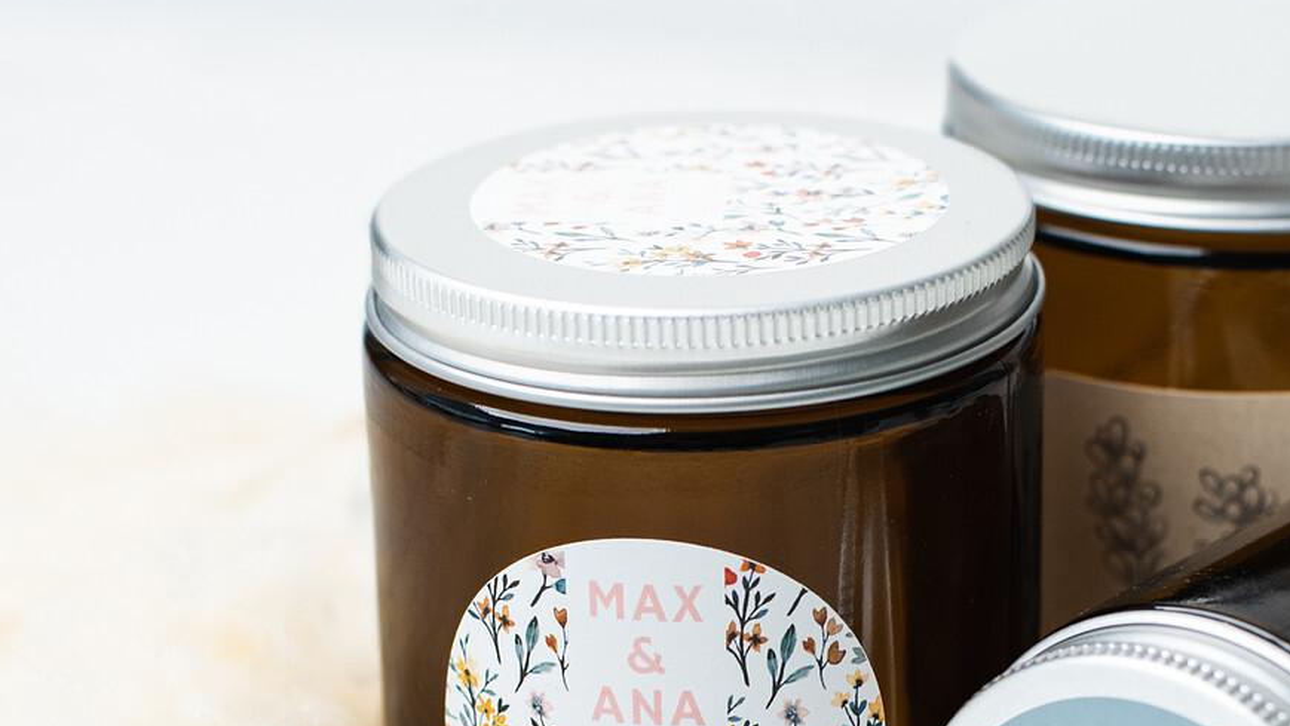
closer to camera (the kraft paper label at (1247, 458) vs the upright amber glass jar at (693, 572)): the upright amber glass jar
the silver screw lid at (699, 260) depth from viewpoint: 36 cm
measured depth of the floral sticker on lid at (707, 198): 39 cm
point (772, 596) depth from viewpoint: 36 cm
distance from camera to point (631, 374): 35 cm
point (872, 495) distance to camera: 36 cm
